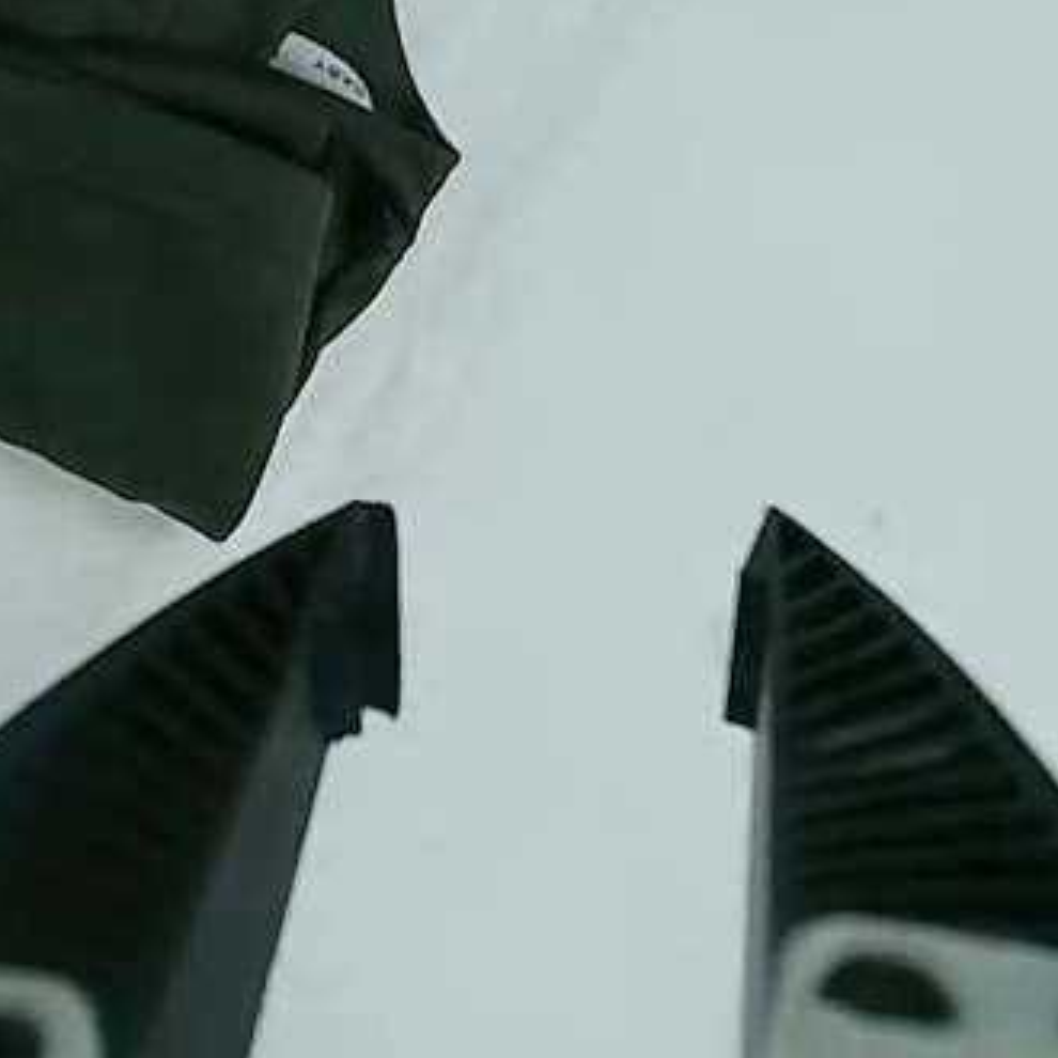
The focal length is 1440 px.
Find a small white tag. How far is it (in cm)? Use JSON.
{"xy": [306, 59], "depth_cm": 27.6}
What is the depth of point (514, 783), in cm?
31.1
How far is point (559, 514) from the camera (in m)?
0.309
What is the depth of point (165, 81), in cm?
25.7
